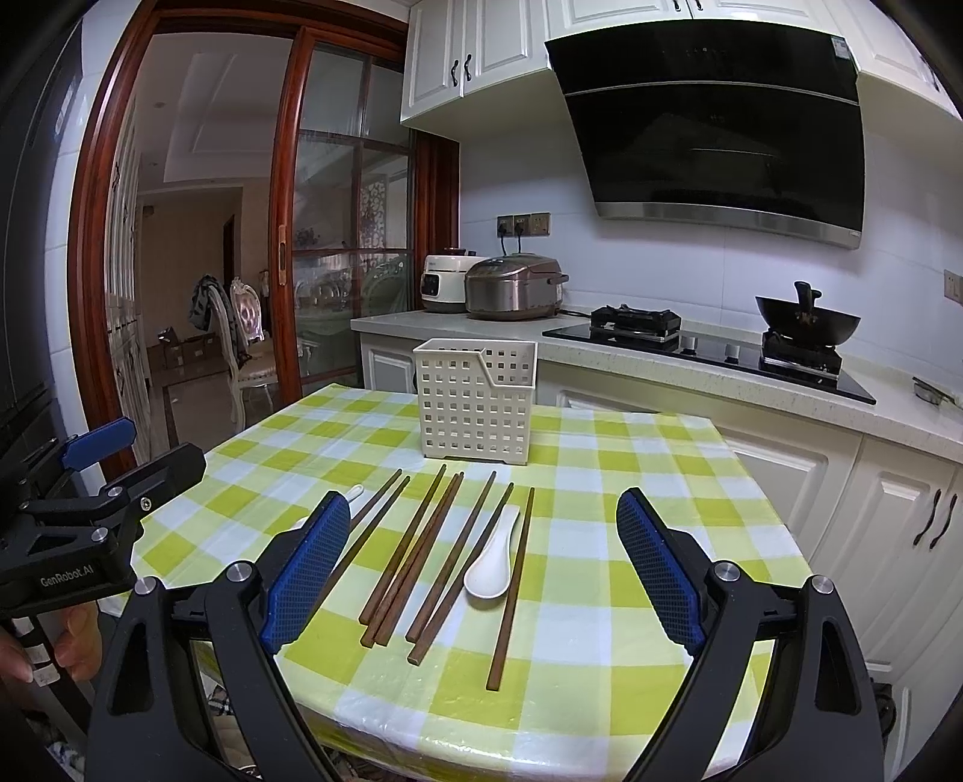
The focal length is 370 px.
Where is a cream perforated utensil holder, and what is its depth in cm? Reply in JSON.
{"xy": [476, 405], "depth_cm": 45.7}
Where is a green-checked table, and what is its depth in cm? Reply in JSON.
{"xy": [632, 470], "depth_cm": 46.3}
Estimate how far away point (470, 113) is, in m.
1.151
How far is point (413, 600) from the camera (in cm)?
26.1
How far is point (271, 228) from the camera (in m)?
1.088
